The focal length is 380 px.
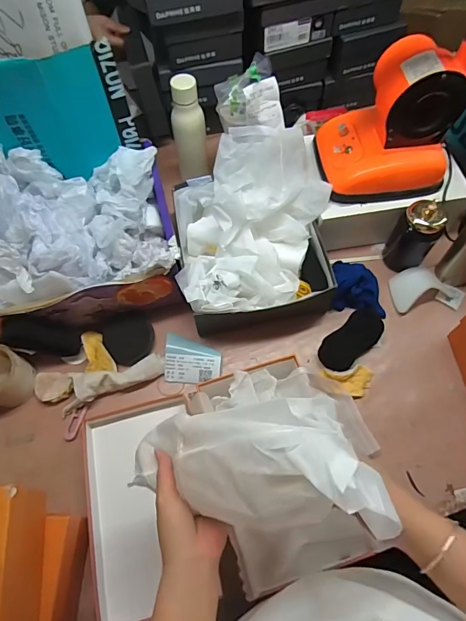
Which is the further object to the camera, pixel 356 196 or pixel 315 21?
pixel 315 21

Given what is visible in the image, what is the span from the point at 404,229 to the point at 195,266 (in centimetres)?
39.3

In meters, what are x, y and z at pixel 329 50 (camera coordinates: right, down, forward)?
(0.211, -0.568, 0.840)

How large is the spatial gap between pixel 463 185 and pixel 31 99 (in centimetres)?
77.5

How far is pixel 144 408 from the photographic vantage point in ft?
2.255

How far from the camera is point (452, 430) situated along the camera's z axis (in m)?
0.648

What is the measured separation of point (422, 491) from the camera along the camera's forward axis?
0.596m

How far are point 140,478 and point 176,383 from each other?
261mm

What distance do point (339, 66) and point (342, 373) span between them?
2.268 feet

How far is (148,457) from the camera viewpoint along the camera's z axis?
17.56 inches

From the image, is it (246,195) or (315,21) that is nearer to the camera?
(246,195)

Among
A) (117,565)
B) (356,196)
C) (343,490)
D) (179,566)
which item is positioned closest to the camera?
(343,490)

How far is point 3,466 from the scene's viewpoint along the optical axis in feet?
2.109

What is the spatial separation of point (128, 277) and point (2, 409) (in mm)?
330

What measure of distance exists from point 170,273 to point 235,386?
8.64 inches

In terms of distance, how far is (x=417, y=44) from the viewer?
606 millimetres

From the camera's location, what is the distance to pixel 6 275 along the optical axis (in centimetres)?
63.1

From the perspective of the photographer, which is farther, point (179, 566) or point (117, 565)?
point (117, 565)

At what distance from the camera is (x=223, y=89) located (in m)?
0.673

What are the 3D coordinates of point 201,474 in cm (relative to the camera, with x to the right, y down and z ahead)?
(-3.1, 16.3, 38.2)

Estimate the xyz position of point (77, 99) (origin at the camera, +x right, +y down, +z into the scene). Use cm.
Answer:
(-25.8, -35.1, 64.0)

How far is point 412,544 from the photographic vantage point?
0.367 metres

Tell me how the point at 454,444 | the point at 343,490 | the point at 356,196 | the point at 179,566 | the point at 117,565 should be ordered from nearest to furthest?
the point at 343,490 < the point at 179,566 < the point at 117,565 < the point at 454,444 < the point at 356,196
